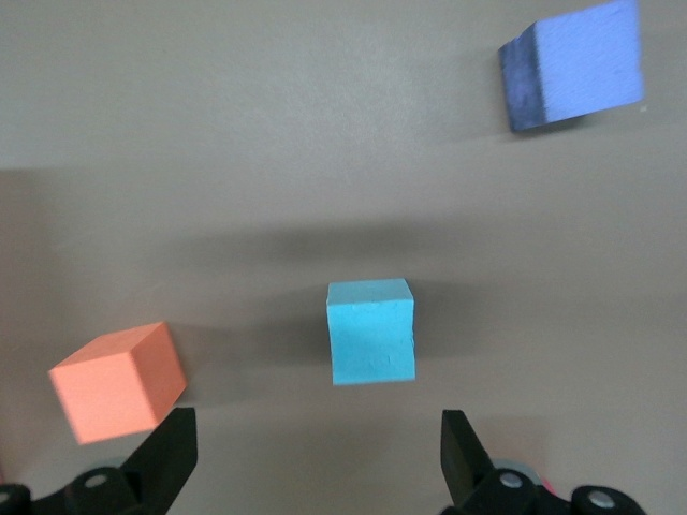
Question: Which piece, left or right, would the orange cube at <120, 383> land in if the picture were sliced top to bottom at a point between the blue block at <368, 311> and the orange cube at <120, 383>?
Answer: Left

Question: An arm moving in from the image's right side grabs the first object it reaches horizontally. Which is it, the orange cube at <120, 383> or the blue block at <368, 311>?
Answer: The blue block

